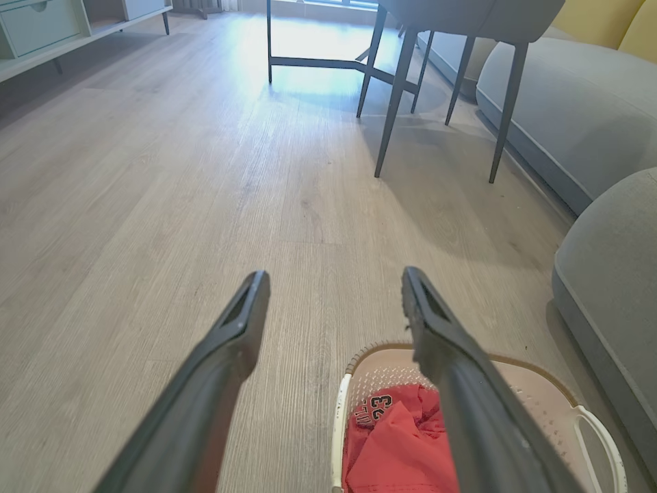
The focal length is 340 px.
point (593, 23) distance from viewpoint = 149.4 cm
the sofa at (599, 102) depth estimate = 83.8 cm
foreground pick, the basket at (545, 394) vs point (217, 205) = the basket at (545, 394)
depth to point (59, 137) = 107.2 cm
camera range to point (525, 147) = 113.2 cm
